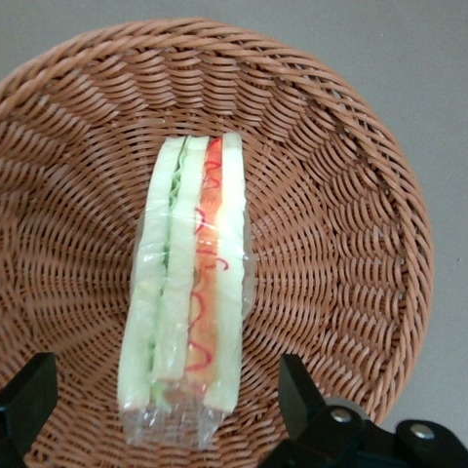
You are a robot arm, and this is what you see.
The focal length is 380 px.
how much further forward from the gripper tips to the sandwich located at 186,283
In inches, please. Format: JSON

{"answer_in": 0.2}

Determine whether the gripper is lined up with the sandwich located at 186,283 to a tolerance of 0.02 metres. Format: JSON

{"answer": false}

